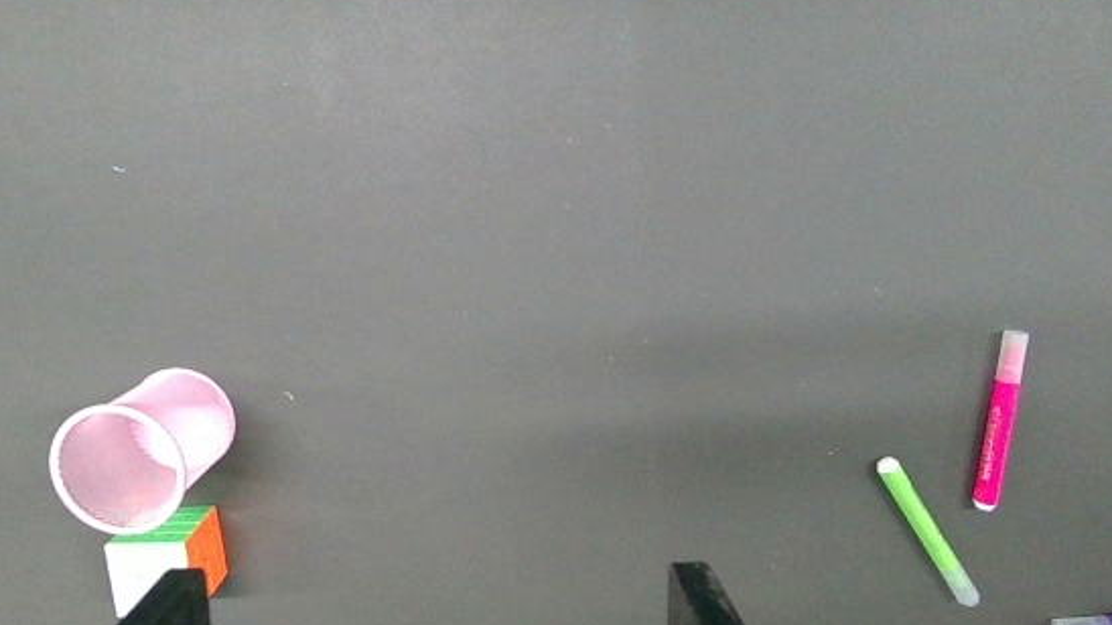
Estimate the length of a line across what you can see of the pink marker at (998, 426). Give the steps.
Physical size ≈ 13.1 cm
Opposite edges: (984, 510), (1016, 330)
Size in pixels = √((1016 − 984)² + (510 − 330)²) = 183 px
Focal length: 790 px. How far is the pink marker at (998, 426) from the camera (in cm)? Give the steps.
Distance from the camera = focal length × physical size ÷ size in pixels = 790 × 13.1 ÷ 183 = 56.6 cm
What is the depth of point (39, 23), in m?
0.540
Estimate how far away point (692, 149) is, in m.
0.529
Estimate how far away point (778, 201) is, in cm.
53.3
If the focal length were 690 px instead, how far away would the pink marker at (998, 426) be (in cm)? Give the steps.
Distance from the camera = focal length × physical size ÷ size in pixels = 690 × 13.1 ÷ 183 = 49.4 cm
